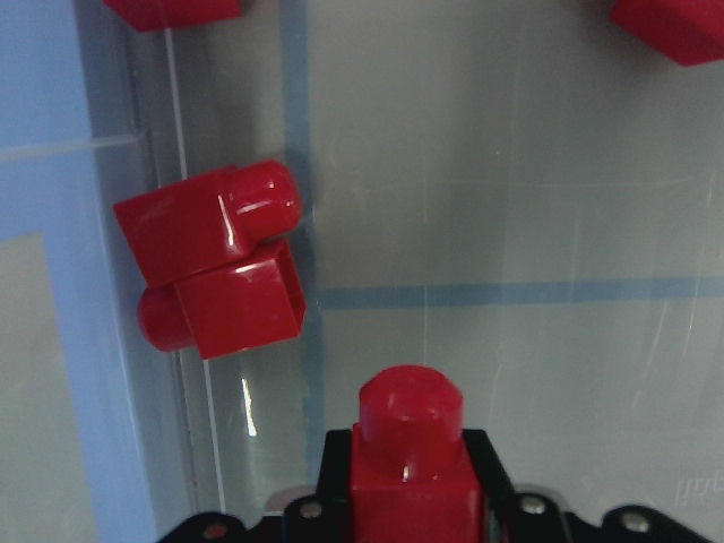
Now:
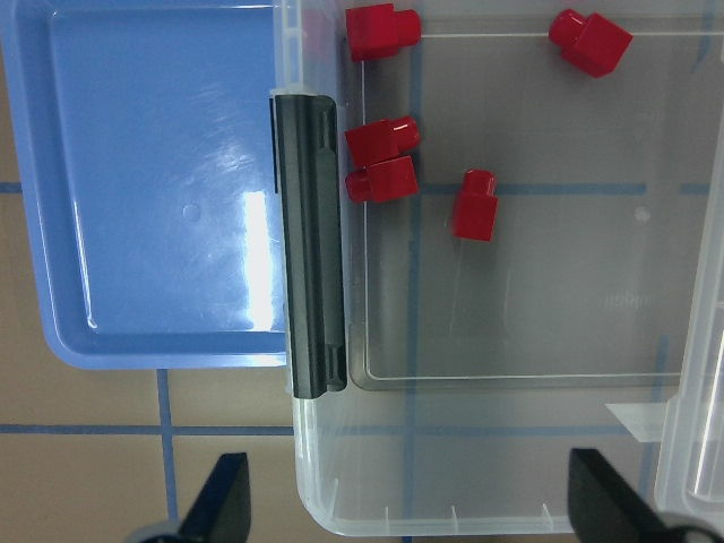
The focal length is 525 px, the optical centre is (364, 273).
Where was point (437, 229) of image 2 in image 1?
[357, 375]
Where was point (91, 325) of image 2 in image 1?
out of view
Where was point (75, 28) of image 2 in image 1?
out of view
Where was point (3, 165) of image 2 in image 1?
out of view
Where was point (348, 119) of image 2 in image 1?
[150, 161]
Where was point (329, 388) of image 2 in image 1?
out of view
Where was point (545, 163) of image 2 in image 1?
[574, 242]
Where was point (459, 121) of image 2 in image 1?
[395, 161]
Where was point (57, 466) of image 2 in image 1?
out of view
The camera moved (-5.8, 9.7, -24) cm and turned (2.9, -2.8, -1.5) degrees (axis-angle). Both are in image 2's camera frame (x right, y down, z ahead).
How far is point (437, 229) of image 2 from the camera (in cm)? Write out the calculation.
Same point in image 1: (357, 375)
Lens distortion: small
Without the rotation = (357, 375) rotated by (-2.9, 2.8, 1.5) degrees = (380, 403)
Parallax in y = 403 - 229 = 174 px
Pixels from centre = 403 - 273 = 130 px
Depth = (focal length * move down - pixels from centre * move ahead) / parallax = (525 * 9.7 - 130 * (-24)) / 174 = (5092.5 - (-3120)) / 174 = 8212.5 / 174 = 47.2 cm
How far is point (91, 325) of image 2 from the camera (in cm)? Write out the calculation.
Same point in image 1: out of view, so can't triangulate
Depth ≈ 49.0 cm
